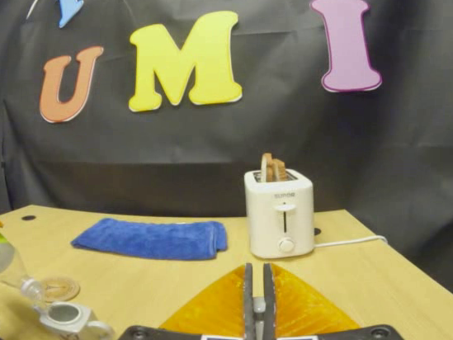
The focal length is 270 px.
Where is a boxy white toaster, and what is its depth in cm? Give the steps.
Location: (278, 198)
Endpoints: (247, 215), (313, 212)
Size in the image = √((313 − 247)² + (215 − 212)²) = 66 px
Actual size ≈ 12.6 cm
Distance from the camera = focal length × actual size ÷ size in the image = 270 × 12.6 ÷ 66 = 51.5 cm
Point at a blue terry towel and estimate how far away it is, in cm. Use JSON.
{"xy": [194, 239], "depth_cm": 59.2}
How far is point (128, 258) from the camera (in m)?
0.500
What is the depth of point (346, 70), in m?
0.636
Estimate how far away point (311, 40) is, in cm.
64.7
